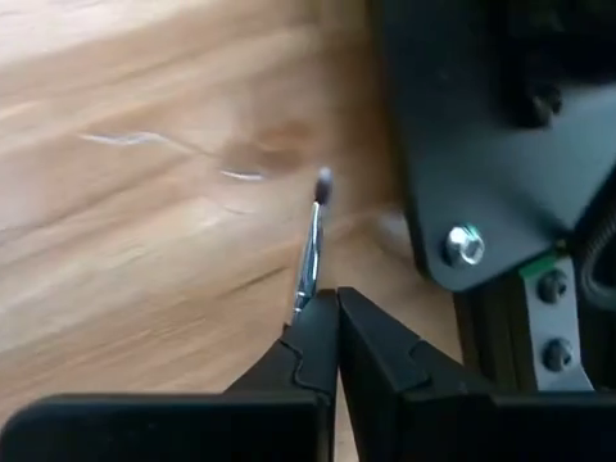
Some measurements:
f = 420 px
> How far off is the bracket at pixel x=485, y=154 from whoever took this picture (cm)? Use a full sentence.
The bracket at pixel x=485, y=154 is at a depth of 9.4 cm.
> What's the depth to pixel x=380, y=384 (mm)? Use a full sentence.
Pixel x=380, y=384 lies at roughly 66 mm from the camera.
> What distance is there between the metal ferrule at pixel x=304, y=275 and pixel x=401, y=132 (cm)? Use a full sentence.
The straight-line distance between the metal ferrule at pixel x=304, y=275 and pixel x=401, y=132 is 3.8 cm.
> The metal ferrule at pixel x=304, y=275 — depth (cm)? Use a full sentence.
The metal ferrule at pixel x=304, y=275 appears at a camera distance of 9.6 cm.
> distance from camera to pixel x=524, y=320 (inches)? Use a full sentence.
The range from the camera to pixel x=524, y=320 is 4.1 in.
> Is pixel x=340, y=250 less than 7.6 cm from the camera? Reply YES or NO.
NO
